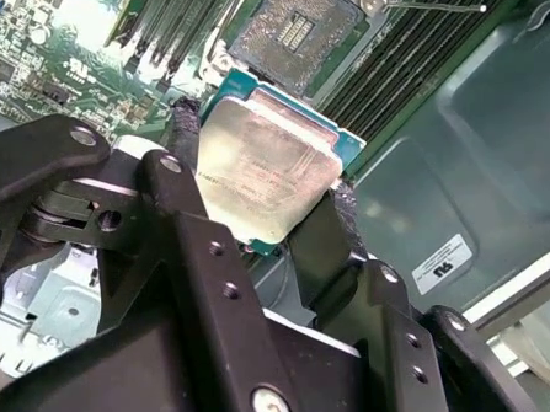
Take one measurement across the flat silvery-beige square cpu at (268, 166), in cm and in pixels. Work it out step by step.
Physical span ≈ 4.3 cm
Edge pixels: (201, 118), (317, 202)
Apparent span = √((317 − 201)² + (202 − 118)²) = 143 px
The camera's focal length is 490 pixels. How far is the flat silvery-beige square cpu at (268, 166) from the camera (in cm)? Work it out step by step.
Distance from the camera = focal length × physical span ÷ apparent span = 490 × 4.3 ÷ 143 = 14.7 cm
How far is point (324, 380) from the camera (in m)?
0.082
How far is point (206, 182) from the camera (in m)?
0.147
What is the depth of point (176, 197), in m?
0.100
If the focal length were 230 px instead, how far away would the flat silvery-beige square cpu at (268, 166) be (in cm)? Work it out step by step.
Distance from the camera = focal length × physical span ÷ apparent span = 230 × 4.3 ÷ 143 = 6.9 cm
